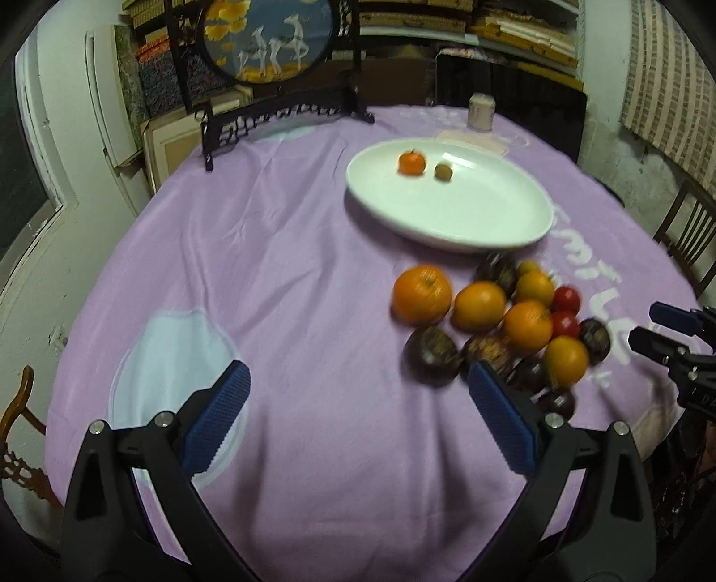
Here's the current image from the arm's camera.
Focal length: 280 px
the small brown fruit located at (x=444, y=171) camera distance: 0.330 m
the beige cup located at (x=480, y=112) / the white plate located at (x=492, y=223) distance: 0.430 m
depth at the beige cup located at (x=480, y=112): 0.508 m
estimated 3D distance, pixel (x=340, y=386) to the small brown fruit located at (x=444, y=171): 0.295 m
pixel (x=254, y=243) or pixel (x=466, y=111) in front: pixel (x=254, y=243)
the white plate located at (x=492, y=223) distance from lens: 0.278 m
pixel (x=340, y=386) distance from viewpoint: 0.170 m
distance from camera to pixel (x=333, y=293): 0.222 m
